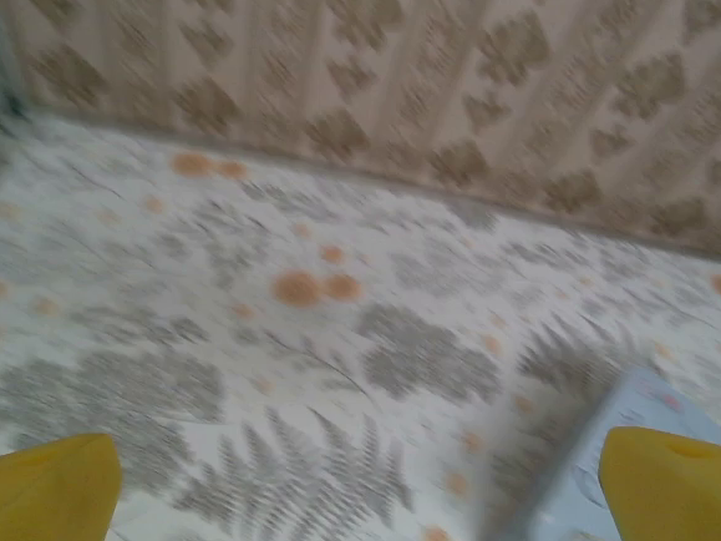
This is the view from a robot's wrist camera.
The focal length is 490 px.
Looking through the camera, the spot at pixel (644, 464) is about 0.082 m away.
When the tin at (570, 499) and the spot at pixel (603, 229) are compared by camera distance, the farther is the spot at pixel (603, 229).
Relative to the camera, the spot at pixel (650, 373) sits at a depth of 0.356 m.
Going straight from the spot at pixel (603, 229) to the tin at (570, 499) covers 0.405 m.
